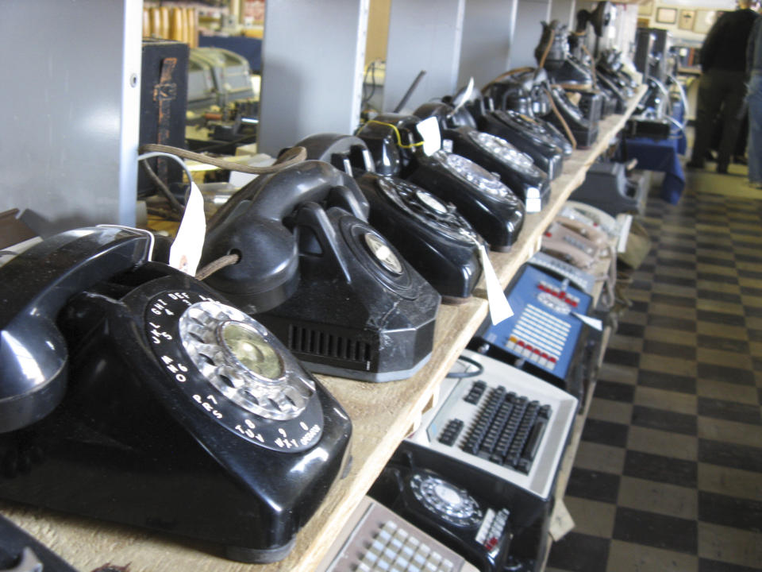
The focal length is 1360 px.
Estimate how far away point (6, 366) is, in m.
0.735
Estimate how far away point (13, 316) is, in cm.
74.3
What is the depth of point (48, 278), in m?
0.766
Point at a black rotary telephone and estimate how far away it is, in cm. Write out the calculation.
Pixel: (324, 275)
Edges: (238, 191), (419, 368)
Size in pixels = √((419 − 238)² + (368 − 191)²) = 253 px
Actual size ≈ 18.2 cm
Depth = focal length × actual size / size in pixels = 1360 × 18.2 / 253 = 97.8 cm
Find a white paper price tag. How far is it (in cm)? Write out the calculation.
Pixel: (190, 234)
Edges: (183, 271), (198, 187)
Size in pixels = √((198 − 183)² + (271 − 187)²) = 85 px
Actual size ≈ 5.7 cm
Depth = focal length × actual size / size in pixels = 1360 × 5.7 / 85 = 91.2 cm
